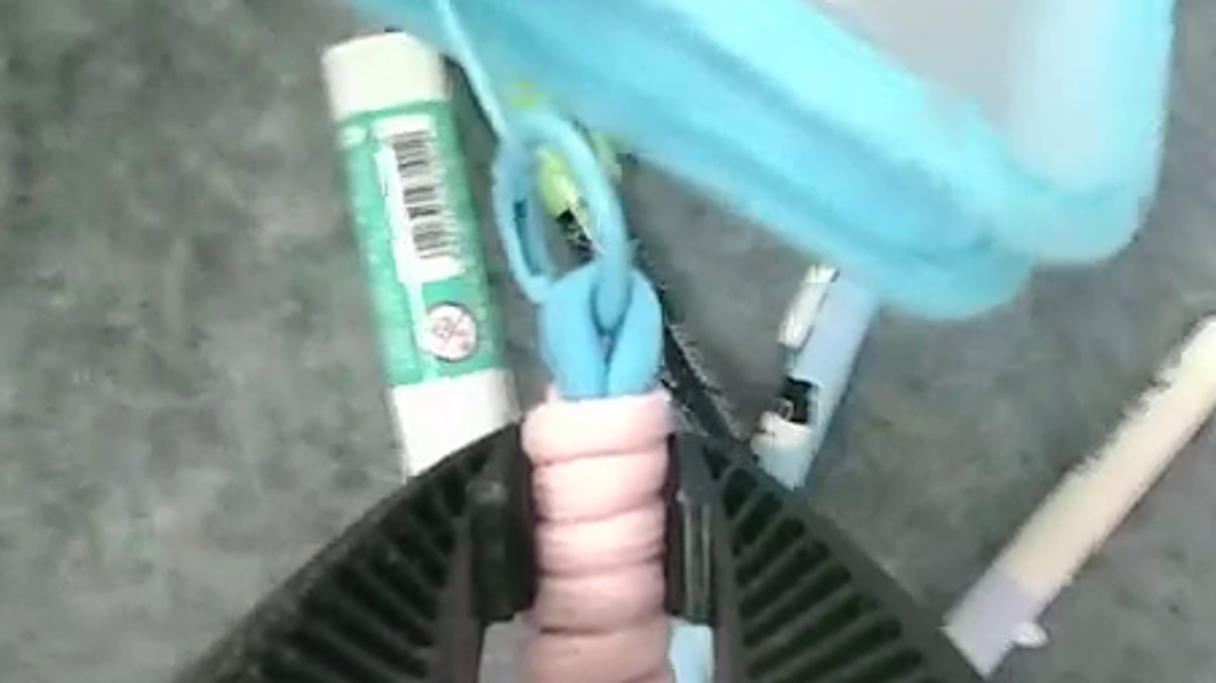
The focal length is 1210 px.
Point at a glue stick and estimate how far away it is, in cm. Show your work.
Location: (415, 243)
Edges: (363, 261), (476, 238)
Size in the image = sqrt((476 - 363)^2 + (261 - 238)^2) = 115 px
True size: about 2.0 cm
Depth = focal length * true size / size in the image = 1210 * 2.0 / 115 = 21.0 cm
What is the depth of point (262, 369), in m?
0.214
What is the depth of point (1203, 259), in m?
0.256
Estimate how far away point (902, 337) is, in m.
0.241
